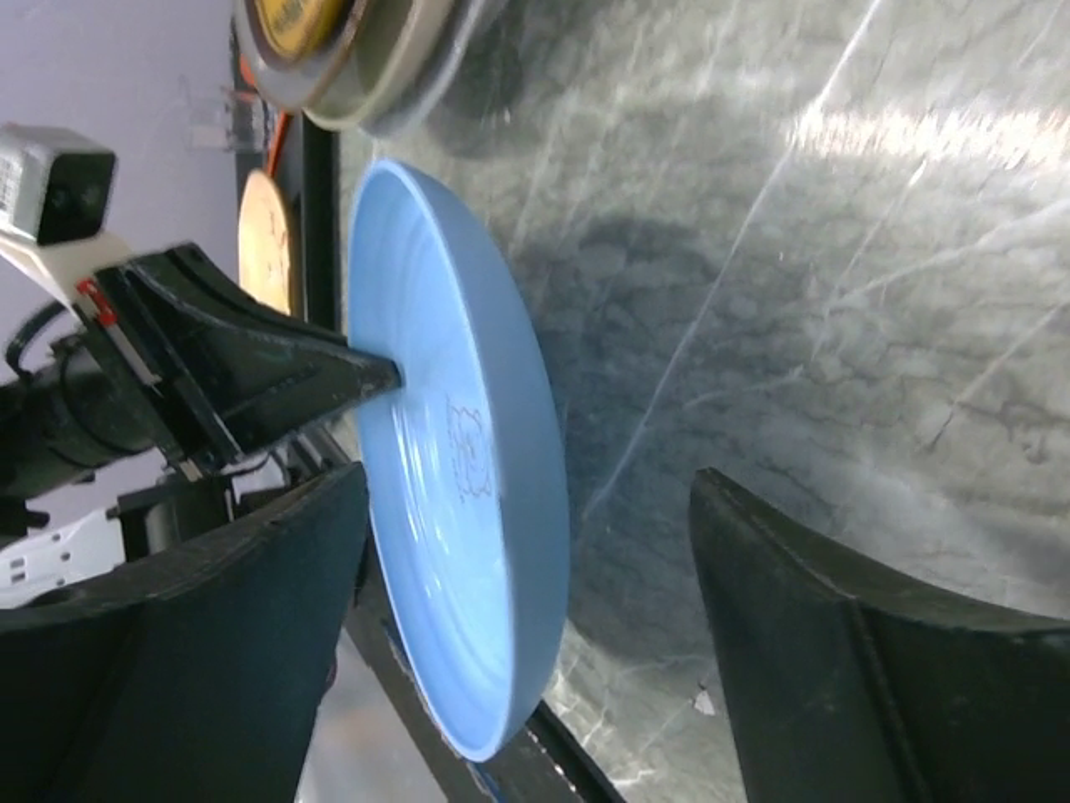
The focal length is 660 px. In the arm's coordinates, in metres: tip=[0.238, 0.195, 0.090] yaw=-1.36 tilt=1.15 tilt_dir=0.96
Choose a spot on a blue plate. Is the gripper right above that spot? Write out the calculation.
Blue plate: at (462, 452)
Where the gripper would land: (524, 479)
Error right in the image ≈ -0.101 m
Error up in the image ≈ -0.017 m, after correcting for the viewing angle (in raw pixels, the point is above the landing spot)
Image right, in the arm's axes = (cos(yaw), sin(yaw)) = (cos(-1.36), sin(-1.36)) = (0.209, -0.978)
Image up, in the arm's axes = (-sin(yaw), cos(yaw)) = (0.978, 0.209)
Move = error right × image right + error up × image up = -0.101 × (0.209, -0.978) + (-0.017) × (0.978, 0.209) = (-0.038, 0.095) m
Target = tip + move = (0.238, 0.195) + (-0.038, 0.095) = (0.200, 0.290) m
Length of the move = √((-0.038)² + 0.095²) = 0.102 m
Lined up (within 0.02 m)? 0.102 ≥ 0.02, so no
